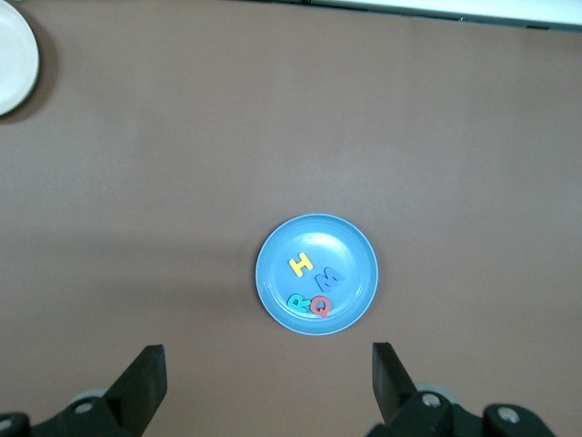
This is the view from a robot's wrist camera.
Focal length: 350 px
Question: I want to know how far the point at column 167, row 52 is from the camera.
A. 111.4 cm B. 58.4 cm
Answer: B.

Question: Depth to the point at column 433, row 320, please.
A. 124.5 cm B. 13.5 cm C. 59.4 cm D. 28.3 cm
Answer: C.

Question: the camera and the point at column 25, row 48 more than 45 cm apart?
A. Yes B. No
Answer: A.

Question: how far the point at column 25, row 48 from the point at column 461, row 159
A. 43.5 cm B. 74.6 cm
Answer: B.

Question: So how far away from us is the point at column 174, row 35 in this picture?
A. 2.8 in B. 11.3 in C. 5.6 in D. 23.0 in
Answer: D.

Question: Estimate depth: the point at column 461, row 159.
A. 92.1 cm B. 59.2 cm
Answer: B.

